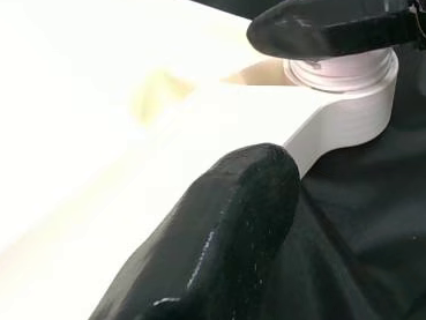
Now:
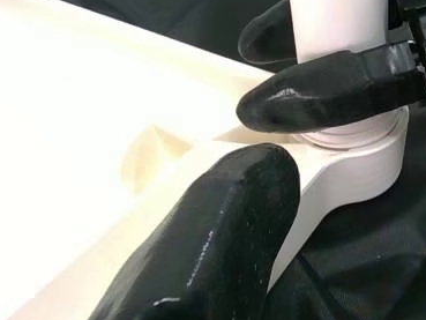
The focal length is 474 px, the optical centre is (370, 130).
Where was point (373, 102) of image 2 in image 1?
moved
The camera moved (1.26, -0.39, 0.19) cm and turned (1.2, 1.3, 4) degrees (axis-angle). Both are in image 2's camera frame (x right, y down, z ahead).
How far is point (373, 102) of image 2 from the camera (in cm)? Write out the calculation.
Match in image 1: it moved, so can't triangulate
Estimated depth ≈ 15.7 cm
